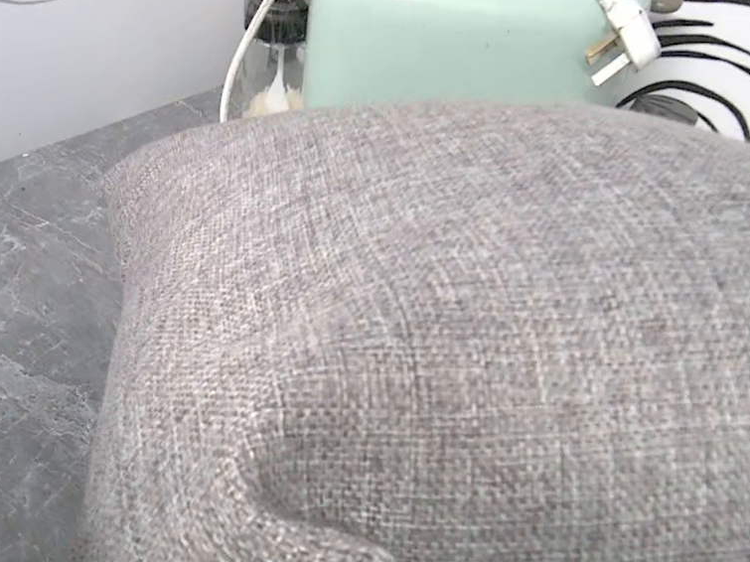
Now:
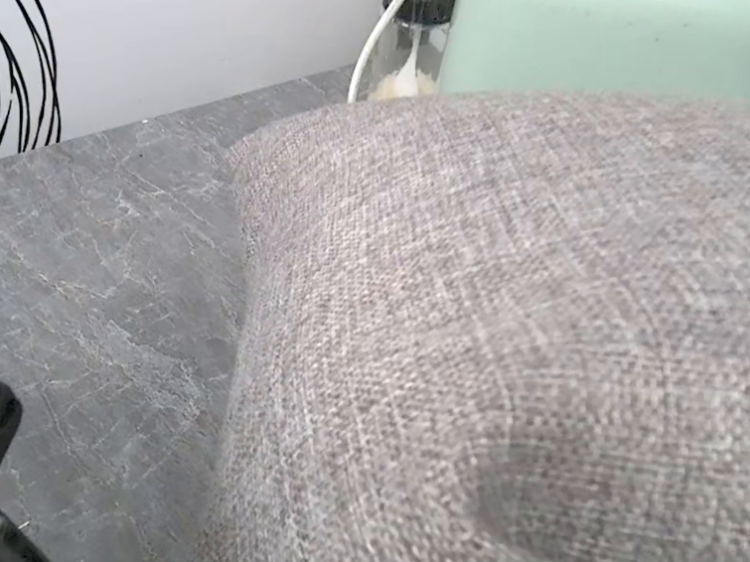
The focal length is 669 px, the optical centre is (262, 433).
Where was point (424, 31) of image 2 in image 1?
[288, 49]
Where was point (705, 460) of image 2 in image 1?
[456, 428]
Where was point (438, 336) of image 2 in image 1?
[241, 346]
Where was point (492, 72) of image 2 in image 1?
[346, 86]
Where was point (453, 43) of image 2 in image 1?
[310, 60]
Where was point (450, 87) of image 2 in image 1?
[310, 102]
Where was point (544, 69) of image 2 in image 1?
[393, 79]
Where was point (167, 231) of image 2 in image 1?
[54, 262]
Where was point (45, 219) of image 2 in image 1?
out of view
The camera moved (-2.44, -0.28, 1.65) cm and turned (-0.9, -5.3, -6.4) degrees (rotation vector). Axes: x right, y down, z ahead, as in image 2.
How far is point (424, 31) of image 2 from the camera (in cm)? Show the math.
In image 1: (288, 49)
Lens distortion: small, but non-square pixels can throw off triangulation
Depth ≈ 52.0 cm
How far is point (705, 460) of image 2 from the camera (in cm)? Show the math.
In image 1: (456, 428)
Lens distortion: small
Corrected for the turn = (456, 428) rotated by (0.9, 5.3, 6.4) degrees = (525, 443)
Shift in x = 525 - 705 = -180 px
Pixels from centre = 525 - 262 = 263 px
Depth = (focal length × move right - pixels from centre × move ahead) / shift = (669 × (-2.44) - 263 × 1.65) / (-180) = (-1632.36 - 433.95) / (-180) = -2066.31 / (-180) = 11.5 cm
